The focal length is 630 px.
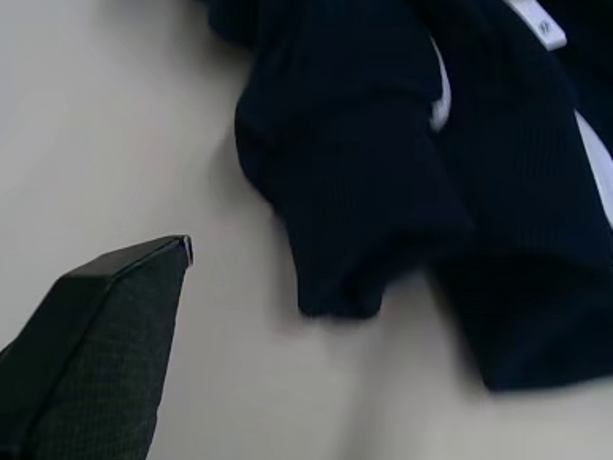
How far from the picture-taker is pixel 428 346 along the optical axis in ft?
0.621

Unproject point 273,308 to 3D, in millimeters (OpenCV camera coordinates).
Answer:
(-10, 23, 191)

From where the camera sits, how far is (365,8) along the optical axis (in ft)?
0.636

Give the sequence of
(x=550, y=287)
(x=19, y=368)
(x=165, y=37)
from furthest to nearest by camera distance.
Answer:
(x=165, y=37)
(x=550, y=287)
(x=19, y=368)

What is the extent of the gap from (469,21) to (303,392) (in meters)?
0.124

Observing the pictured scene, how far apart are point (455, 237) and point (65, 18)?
0.546 ft

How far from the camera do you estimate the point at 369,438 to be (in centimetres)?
17.3

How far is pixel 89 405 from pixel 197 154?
0.151 metres

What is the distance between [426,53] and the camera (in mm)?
193

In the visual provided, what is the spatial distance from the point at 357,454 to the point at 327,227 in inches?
2.43

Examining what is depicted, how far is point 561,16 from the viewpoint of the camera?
258 mm

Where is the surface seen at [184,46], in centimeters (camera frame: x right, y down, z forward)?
(-4.5, -6.8, 23.4)

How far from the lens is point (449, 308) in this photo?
0.195m

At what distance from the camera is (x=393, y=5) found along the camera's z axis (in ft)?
0.649

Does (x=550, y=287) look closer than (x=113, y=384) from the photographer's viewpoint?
No

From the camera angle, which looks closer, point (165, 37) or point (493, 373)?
point (493, 373)

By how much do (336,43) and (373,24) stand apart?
14 mm

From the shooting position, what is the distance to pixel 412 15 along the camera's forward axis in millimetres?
199

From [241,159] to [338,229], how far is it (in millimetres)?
43

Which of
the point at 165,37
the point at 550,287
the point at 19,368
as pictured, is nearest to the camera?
the point at 19,368

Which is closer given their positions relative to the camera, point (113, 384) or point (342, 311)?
point (113, 384)

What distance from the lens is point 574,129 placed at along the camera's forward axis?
18.5 centimetres

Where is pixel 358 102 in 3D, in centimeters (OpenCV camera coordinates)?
(1.5, -3.7, 17.9)
